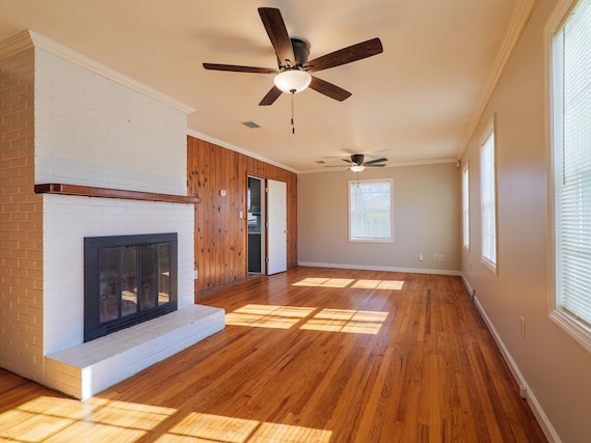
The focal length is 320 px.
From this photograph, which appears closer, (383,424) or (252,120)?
(383,424)

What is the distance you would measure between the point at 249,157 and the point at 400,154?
2.86m

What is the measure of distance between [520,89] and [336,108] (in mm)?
1864

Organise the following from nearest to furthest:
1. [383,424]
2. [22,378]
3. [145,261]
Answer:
[383,424] < [22,378] < [145,261]

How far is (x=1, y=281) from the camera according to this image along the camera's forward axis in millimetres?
2388

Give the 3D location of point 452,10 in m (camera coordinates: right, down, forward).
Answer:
(0.97, -1.32, 2.04)

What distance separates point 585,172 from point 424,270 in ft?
19.6

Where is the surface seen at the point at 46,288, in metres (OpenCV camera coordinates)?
(-1.80, 0.49, 2.22)

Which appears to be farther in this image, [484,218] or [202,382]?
[484,218]

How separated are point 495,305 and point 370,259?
438 centimetres

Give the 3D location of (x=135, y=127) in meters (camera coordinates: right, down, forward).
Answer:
(-1.53, -0.90, 2.98)

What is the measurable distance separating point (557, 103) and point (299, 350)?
2.47m

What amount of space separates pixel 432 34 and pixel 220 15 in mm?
1468

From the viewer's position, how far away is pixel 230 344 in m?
2.96

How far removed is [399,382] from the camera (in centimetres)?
233

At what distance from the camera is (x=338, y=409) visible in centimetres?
198

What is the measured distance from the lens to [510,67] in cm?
246

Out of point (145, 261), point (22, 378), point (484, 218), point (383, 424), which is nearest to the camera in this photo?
point (383, 424)

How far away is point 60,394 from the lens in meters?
2.08

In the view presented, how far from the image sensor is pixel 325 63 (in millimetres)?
2187

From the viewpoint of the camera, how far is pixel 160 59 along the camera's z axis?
2.55 meters

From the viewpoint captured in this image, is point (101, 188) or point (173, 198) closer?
point (101, 188)

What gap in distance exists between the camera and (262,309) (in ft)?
13.6
